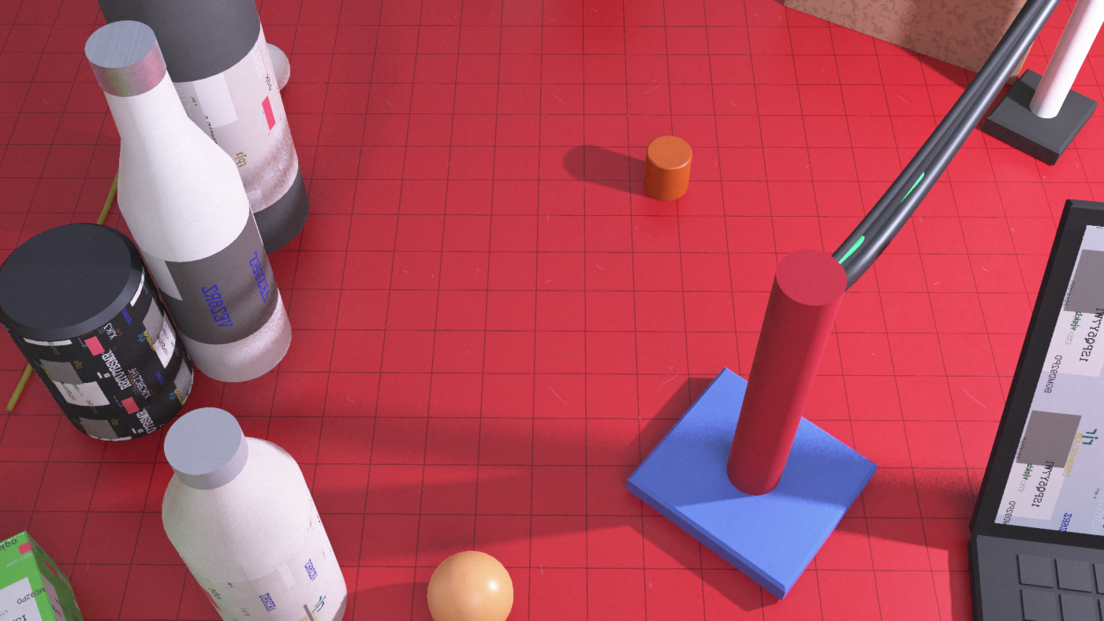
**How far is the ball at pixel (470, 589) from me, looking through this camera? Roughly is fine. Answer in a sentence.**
Measured from the camera, the ball at pixel (470, 589) is 555 mm away.

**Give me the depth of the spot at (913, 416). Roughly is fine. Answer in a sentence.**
In camera coordinates, the spot at (913, 416) has a depth of 657 mm.

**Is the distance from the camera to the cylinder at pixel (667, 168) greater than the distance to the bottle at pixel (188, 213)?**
yes

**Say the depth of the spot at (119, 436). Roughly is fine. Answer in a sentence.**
From the lens, the spot at (119, 436) is about 642 mm away.

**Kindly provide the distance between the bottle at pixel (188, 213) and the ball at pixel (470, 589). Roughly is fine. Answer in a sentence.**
The distance from the bottle at pixel (188, 213) to the ball at pixel (470, 589) is 225 mm.

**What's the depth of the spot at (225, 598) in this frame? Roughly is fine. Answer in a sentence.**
The scene depth at the spot at (225, 598) is 512 mm.

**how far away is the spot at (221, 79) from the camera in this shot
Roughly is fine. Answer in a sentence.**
From the viewpoint of this photo, the spot at (221, 79) is 609 mm away.

